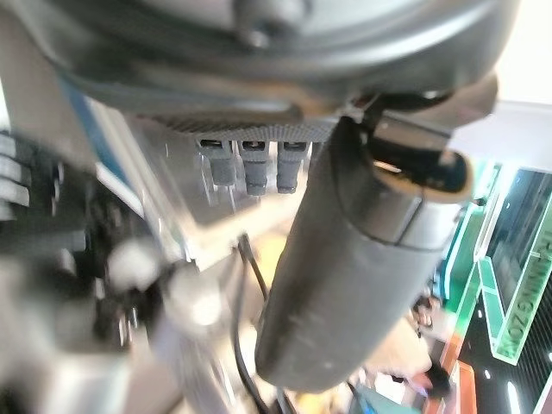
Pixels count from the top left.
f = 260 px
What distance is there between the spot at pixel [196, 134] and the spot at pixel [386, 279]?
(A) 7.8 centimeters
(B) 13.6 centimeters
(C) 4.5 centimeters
A
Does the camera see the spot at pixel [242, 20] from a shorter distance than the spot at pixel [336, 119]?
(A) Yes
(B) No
A
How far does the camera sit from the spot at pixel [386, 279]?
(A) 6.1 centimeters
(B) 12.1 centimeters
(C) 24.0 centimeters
A
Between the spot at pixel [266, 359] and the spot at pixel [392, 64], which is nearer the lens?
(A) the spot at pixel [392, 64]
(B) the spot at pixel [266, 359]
A
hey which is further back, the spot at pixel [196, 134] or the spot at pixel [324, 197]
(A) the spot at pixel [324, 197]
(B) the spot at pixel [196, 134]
B
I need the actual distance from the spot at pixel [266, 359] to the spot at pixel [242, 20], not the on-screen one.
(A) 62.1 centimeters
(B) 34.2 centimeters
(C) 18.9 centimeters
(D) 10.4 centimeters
D
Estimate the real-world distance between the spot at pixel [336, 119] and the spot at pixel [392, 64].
2.2 centimeters
